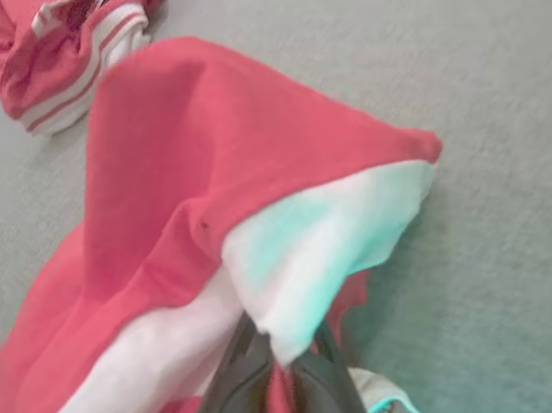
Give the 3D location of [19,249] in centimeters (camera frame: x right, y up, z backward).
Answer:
(-15.5, -2.6, -24.0)

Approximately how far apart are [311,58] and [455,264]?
149 mm

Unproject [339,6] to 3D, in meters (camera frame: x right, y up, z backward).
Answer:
(0.038, 0.119, -0.262)

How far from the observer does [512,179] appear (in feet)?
0.460

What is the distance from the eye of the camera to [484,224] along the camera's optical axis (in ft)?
0.440

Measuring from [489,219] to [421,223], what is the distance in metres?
0.022

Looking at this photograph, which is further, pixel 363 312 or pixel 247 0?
pixel 247 0

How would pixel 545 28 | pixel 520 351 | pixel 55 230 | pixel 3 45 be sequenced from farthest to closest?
pixel 3 45
pixel 55 230
pixel 545 28
pixel 520 351

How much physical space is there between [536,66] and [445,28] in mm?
54

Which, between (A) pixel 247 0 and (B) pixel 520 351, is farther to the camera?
(A) pixel 247 0

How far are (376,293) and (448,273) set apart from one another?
2.4 cm

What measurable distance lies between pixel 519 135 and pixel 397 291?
7.5 centimetres

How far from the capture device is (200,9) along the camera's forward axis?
34.7cm

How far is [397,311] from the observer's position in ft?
0.416

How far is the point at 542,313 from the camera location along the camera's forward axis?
11.1 cm

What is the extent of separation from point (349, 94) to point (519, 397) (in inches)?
5.83

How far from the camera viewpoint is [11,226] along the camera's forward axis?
0.261 metres

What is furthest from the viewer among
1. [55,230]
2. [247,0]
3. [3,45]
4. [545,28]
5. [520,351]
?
[3,45]

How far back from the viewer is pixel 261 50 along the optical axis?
0.260m

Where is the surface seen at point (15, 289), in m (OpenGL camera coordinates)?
(-0.148, -0.046, -0.221)

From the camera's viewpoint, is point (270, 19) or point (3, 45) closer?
point (270, 19)

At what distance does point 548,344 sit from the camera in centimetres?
10.5

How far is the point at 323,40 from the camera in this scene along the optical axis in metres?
0.241
